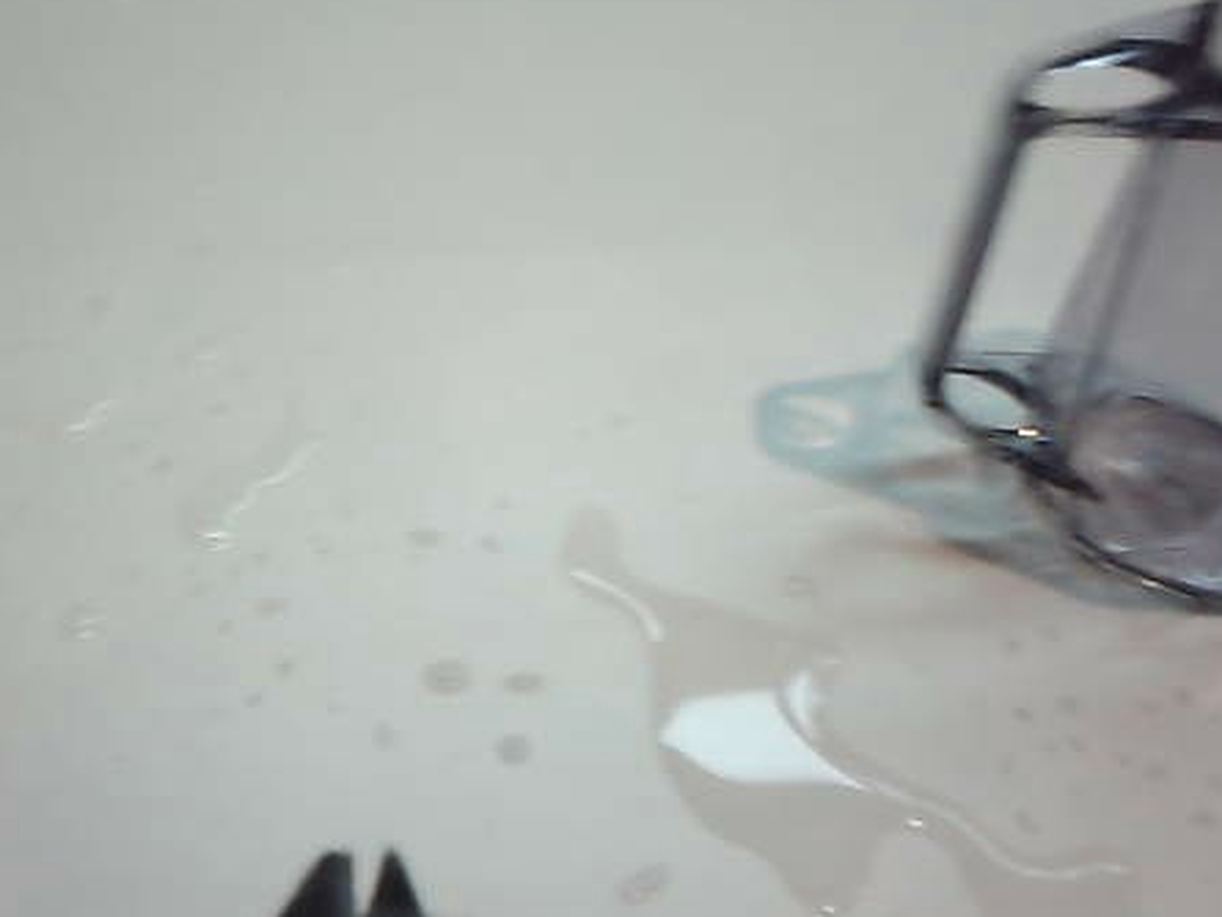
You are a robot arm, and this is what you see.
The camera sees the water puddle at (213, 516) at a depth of 257 mm.
